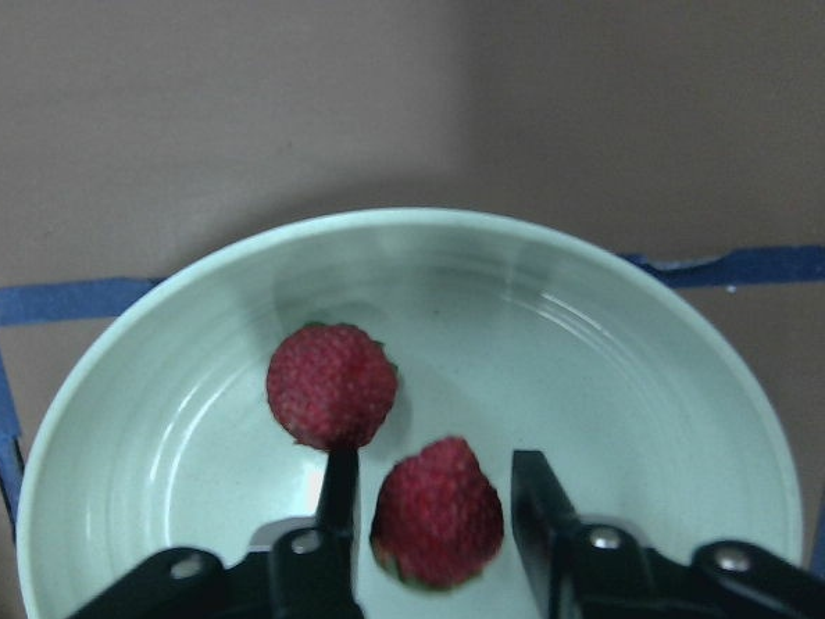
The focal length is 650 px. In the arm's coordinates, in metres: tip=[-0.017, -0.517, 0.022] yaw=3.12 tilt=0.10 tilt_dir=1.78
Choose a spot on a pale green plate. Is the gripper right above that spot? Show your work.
Pale green plate: at (631, 361)
Spot straight below the gripper: (438, 488)
Offset right in the image ≈ 0.047 m
Offset up in the image ≈ 0.029 m
Image right, in the arm's axes = (cos(yaw), sin(yaw)) = (cos(3.12), sin(3.12)) = (-1.000, 0.022)
Image up, in the arm's axes = (-sin(yaw), cos(yaw)) = (-0.022, -1.000)
Move = offset right × image right + offset up × image up = 0.047 × (-1.000, 0.022) + 0.029 × (-0.022, -1.000) = (-0.048, -0.028) m
Target = tip + move = (-0.017, -0.517) + (-0.048, -0.028) = (-0.065, -0.545) m
Distance to move = √((-0.048)² + (-0.028)²) = 0.056 m
Lined up (within 0.02 m)? 0.056 ≥ 0.02, so no
